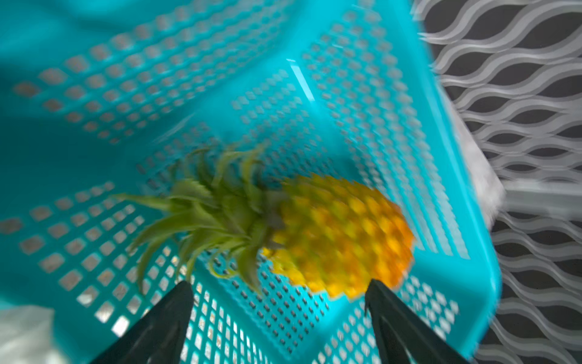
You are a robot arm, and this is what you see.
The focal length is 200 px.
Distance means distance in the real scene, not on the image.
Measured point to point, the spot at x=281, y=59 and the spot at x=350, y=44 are 3 inches apart.
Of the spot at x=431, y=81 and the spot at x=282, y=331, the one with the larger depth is the spot at x=282, y=331.
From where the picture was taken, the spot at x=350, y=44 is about 7 inches away.
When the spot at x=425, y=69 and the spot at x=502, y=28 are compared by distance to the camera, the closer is the spot at x=425, y=69.
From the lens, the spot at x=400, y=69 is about 6 inches away.
